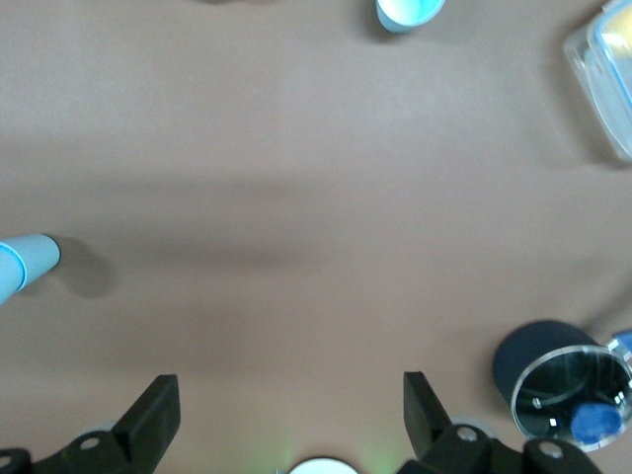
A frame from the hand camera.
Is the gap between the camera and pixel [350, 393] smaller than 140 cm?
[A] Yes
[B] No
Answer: [A] Yes
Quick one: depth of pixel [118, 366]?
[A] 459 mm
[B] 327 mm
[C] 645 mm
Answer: [C] 645 mm
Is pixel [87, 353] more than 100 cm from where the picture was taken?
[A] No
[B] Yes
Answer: [A] No
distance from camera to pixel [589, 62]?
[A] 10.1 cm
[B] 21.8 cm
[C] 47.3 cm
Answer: [C] 47.3 cm
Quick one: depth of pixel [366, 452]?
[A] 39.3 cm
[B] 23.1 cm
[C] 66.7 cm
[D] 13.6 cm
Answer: [C] 66.7 cm
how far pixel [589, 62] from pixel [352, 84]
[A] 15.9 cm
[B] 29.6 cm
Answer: [B] 29.6 cm
